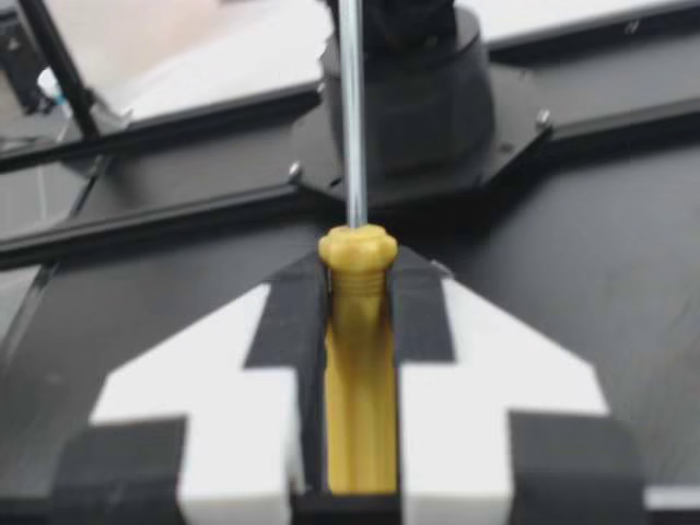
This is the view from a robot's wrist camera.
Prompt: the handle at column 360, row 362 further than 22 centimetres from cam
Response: no

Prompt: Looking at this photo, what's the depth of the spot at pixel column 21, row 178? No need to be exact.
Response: 71 centimetres

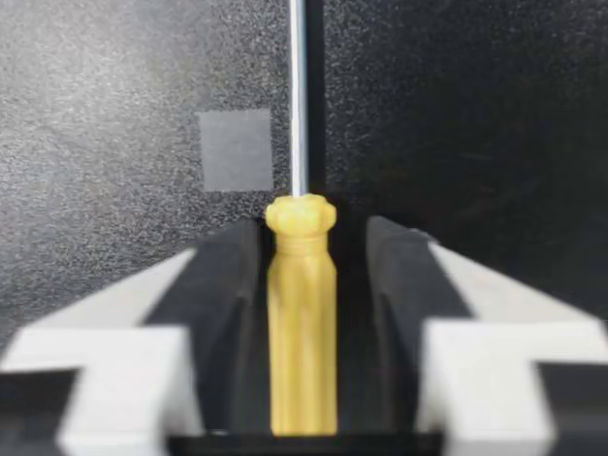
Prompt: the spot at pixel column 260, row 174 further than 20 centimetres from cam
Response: no

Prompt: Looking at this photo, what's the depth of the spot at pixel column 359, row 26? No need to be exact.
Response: 15 centimetres

